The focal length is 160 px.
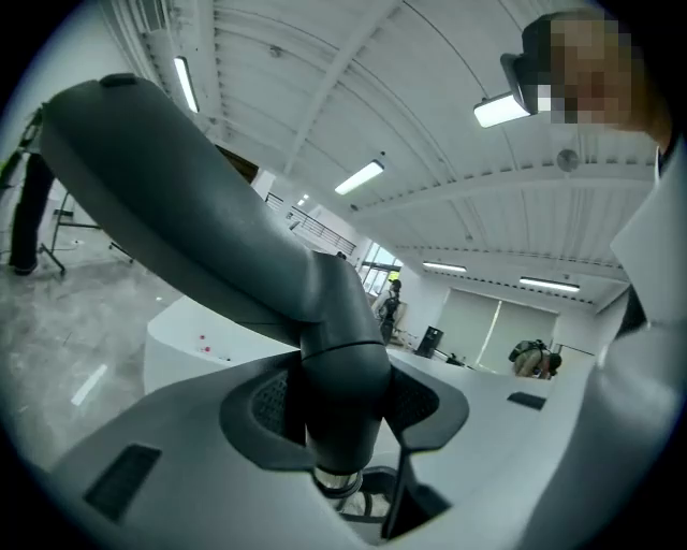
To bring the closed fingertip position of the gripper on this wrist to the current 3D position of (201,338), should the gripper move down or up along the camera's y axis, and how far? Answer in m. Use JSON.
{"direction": "down", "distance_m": 0.353}

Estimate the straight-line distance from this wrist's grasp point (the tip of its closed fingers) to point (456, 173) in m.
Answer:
2.50

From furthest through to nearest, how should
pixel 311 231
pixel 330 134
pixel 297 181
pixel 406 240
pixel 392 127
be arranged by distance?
pixel 311 231, pixel 406 240, pixel 297 181, pixel 330 134, pixel 392 127

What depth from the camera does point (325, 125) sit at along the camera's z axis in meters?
1.82

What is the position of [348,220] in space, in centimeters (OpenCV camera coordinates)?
(16.4, -140.5, 433.3)

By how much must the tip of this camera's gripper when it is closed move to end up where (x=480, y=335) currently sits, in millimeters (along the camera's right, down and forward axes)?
(4257, 1922, 3832)

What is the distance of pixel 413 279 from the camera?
638.4cm

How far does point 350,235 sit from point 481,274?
220.20 inches

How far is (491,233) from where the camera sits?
2.26 metres

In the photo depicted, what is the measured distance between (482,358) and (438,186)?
16.427 ft

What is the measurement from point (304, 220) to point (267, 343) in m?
6.46

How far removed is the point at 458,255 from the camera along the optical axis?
345.7 cm

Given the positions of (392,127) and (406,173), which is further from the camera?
(406,173)

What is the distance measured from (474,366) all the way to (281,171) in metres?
7.45

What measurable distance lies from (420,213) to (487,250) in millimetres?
1711

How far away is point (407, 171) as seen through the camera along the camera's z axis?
207.7cm

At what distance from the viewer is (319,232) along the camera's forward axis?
6.85m

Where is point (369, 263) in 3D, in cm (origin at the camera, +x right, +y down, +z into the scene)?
(123.0, -36.9, 720.1)

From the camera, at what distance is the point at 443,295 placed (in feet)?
17.27

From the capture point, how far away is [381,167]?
73.60 inches

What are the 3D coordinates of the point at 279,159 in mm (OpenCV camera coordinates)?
(-1392, -2501, 3059)

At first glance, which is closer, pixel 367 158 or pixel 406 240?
pixel 367 158

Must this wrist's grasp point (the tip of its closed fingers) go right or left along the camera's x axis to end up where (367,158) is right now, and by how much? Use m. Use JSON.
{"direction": "right", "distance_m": 0.380}

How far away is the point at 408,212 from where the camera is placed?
120.53 inches

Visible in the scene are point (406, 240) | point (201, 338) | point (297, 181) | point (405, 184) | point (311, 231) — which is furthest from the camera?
point (311, 231)

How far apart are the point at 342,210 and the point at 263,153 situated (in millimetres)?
2368
